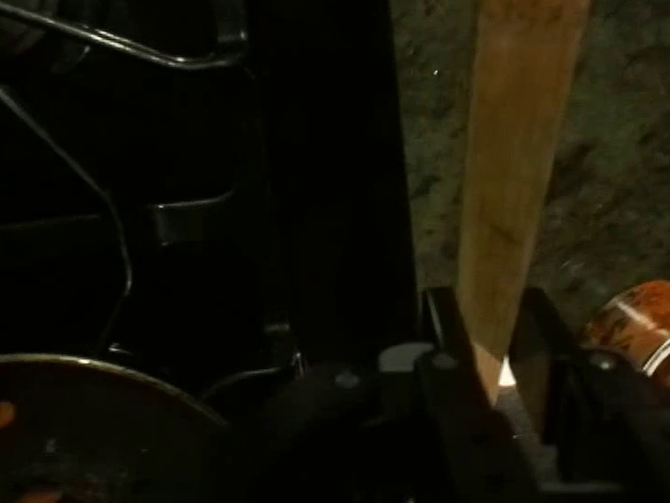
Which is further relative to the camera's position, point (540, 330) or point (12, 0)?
point (12, 0)

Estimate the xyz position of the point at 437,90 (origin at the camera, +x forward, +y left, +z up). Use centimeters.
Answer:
(33.4, -5.0, 7.9)

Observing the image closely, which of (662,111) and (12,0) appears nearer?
(12,0)

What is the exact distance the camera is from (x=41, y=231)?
0.998 ft

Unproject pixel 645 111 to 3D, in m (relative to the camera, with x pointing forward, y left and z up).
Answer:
(0.343, -0.158, 0.071)

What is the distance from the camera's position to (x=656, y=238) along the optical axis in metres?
0.362

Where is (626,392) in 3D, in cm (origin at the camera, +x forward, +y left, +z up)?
(11.1, -4.8, -2.3)

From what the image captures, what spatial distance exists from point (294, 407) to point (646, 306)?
28.6cm

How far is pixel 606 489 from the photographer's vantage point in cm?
9.2

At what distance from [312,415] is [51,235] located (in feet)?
0.759

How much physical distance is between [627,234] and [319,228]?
166mm

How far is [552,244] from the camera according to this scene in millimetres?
360

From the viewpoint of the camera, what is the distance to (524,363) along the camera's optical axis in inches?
5.86

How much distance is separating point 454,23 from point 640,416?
0.264m

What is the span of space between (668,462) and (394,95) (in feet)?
0.872

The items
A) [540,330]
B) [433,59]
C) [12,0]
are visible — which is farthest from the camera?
[433,59]

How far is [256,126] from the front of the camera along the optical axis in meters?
0.304

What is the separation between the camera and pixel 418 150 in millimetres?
341

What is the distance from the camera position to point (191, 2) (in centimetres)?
31.1

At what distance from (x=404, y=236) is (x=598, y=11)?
0.144 meters

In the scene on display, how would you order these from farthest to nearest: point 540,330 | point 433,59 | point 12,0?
point 433,59 → point 12,0 → point 540,330

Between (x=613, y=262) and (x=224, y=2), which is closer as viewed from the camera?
(x=224, y=2)

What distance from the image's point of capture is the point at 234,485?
0.093 m
